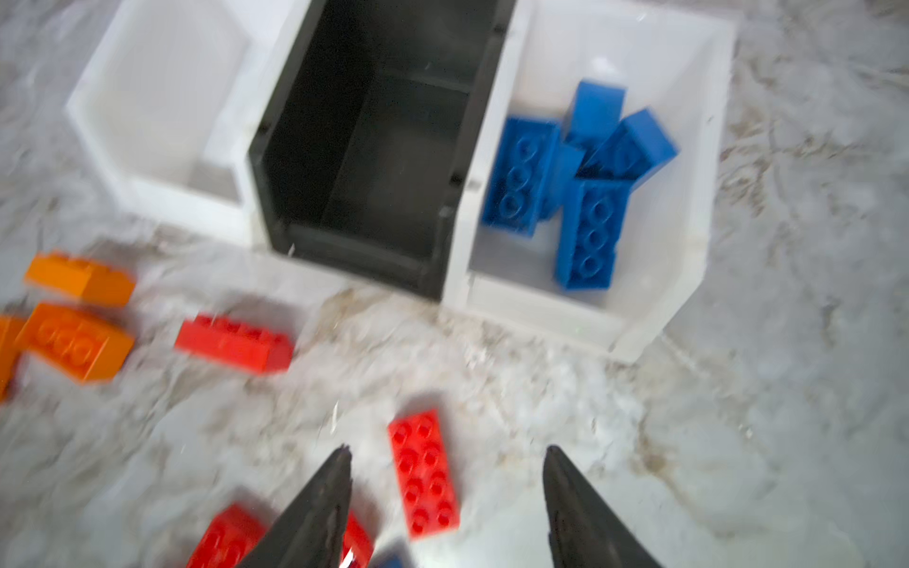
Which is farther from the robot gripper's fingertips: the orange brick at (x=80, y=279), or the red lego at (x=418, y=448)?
The orange brick.
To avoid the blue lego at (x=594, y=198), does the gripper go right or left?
Left.
